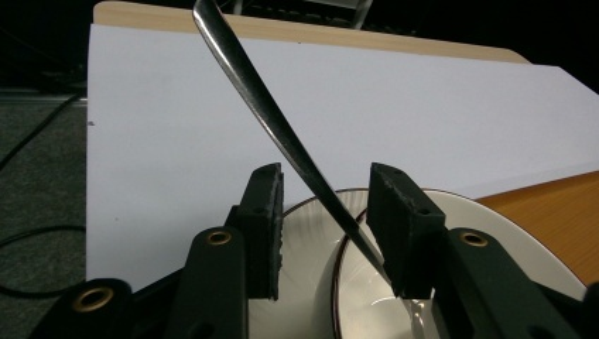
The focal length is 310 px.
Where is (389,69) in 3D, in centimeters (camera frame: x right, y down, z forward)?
(11.2, -12.5, 38.3)

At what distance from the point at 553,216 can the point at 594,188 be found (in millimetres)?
108

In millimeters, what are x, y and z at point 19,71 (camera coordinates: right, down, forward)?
(-948, -333, 1030)

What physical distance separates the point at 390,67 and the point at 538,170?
0.203m

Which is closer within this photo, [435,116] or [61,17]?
[435,116]

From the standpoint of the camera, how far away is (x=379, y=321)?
15.6cm

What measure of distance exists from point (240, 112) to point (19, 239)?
0.843 meters

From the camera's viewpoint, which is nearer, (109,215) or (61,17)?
(109,215)

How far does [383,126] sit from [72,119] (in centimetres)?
112.6

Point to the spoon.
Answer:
(283, 133)

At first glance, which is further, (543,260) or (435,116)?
(435,116)

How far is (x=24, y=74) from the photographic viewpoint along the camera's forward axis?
103.6 cm

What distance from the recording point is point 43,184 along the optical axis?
856mm

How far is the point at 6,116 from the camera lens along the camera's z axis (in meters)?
0.967

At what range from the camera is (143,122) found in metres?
0.215

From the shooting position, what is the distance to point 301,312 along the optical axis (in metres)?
0.145

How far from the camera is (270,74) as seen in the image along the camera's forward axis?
30.0 centimetres

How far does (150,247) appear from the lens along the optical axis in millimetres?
162
